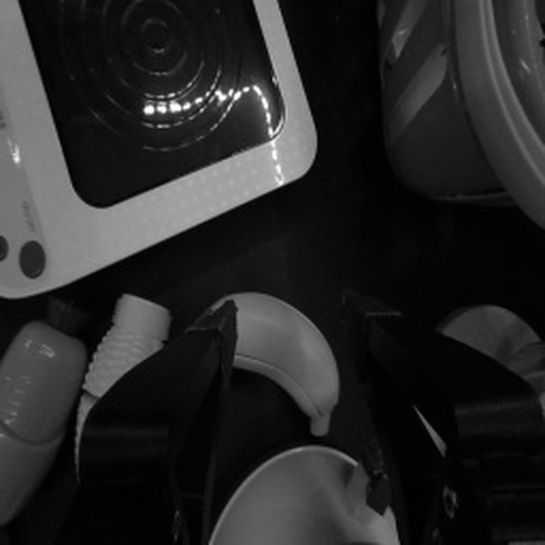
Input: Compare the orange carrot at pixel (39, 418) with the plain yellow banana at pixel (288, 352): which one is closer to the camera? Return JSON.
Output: {"estimate": "orange carrot"}
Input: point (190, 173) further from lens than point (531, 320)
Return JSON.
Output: {"estimate": false}
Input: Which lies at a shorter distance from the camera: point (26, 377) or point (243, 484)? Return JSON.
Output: {"estimate": "point (26, 377)"}
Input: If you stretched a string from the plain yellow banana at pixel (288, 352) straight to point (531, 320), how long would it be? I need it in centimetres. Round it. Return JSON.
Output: {"estimate_cm": 21}
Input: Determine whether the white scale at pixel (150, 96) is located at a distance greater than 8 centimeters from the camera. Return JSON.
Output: {"estimate": true}
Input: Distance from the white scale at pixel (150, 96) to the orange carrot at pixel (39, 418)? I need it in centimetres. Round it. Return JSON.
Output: {"estimate_cm": 13}
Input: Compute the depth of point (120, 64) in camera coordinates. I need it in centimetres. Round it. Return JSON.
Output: {"estimate_cm": 17}
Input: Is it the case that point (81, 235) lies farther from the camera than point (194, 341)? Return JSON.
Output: {"estimate": true}
